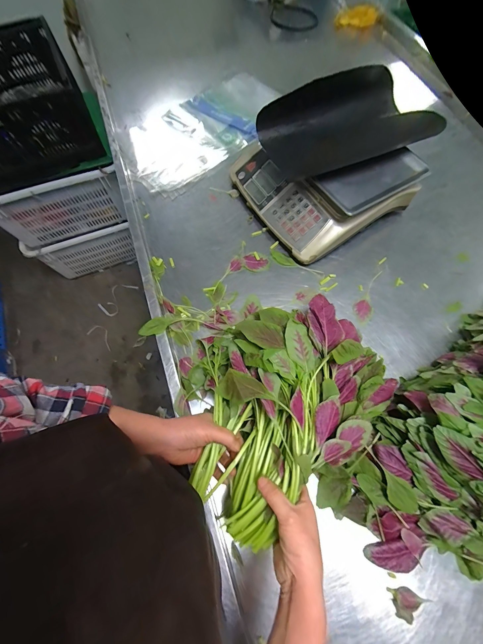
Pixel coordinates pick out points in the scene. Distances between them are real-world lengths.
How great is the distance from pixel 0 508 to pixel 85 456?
5.5 centimetres

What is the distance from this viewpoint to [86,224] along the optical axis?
3.841 ft

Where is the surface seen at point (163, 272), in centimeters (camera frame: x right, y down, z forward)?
(-18.0, -11.5, 59.9)

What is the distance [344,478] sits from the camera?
17.00 inches

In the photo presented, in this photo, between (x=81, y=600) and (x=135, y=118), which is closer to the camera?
(x=81, y=600)

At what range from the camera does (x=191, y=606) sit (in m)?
0.188

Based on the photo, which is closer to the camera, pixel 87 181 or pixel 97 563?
pixel 97 563

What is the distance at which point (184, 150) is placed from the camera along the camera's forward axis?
0.737 m

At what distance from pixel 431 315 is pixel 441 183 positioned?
15.83 inches

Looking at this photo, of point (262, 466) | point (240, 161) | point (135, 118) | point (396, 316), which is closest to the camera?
point (262, 466)

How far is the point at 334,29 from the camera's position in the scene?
1.052 m

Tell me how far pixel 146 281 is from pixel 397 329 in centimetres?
54.0

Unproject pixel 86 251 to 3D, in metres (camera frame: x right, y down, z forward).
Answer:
(-0.762, -0.345, 1.283)

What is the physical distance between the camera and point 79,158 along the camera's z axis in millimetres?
965

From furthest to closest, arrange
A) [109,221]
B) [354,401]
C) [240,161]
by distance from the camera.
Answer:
[109,221] → [240,161] → [354,401]

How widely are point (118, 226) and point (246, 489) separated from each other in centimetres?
126.7

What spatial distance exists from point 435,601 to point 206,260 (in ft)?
2.354

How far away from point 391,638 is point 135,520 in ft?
1.524

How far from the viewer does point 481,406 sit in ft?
1.219

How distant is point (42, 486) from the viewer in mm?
168

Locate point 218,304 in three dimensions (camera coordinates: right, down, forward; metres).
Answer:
(-0.049, -0.038, 0.564)

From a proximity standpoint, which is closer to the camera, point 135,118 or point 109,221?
point 135,118

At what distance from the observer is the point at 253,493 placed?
359 mm
